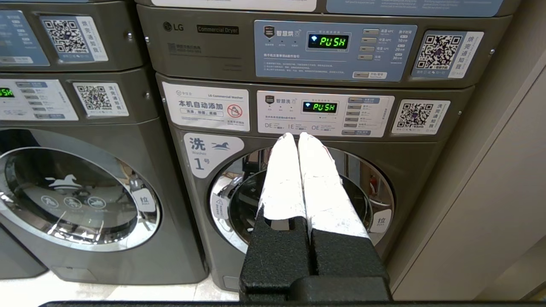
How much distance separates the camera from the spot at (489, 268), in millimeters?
887 mm
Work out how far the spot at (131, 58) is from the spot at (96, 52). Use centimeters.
6.4 cm
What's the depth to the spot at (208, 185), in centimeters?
76.8 cm
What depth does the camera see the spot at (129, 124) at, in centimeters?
67.5 cm
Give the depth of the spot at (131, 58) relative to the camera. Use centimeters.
58.5 cm
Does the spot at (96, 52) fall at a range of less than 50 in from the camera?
yes
